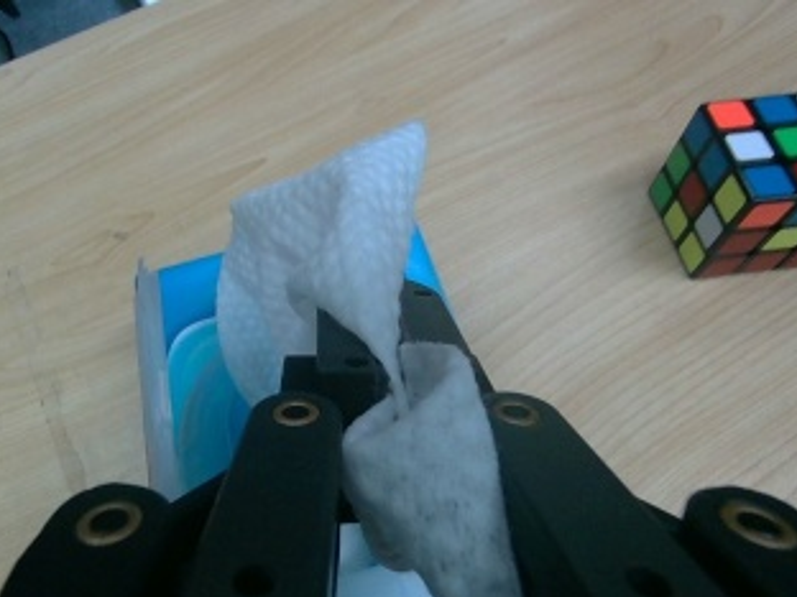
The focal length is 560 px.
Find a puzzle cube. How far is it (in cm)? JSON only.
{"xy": [757, 190], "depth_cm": 21.1}
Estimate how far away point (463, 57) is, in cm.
34.8
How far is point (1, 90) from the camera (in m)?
0.387
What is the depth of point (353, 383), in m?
0.086
